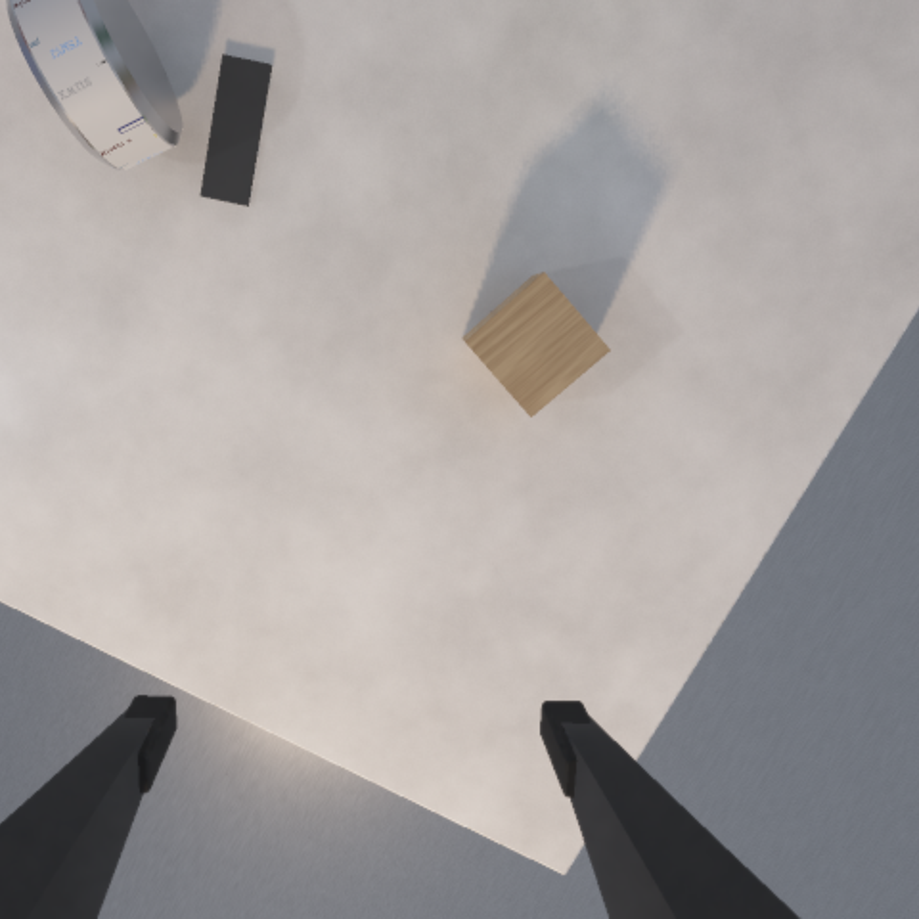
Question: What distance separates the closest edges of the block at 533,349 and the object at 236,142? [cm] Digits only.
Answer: 13

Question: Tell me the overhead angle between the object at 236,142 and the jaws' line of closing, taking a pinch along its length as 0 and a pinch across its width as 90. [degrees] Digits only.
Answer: 79

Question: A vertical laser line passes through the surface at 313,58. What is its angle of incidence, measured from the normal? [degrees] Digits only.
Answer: 0

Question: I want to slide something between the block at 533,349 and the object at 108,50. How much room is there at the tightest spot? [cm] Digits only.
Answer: 16

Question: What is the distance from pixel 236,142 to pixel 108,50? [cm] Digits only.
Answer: 9

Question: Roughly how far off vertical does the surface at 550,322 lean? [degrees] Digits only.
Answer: 90

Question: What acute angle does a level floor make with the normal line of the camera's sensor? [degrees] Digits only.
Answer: 79

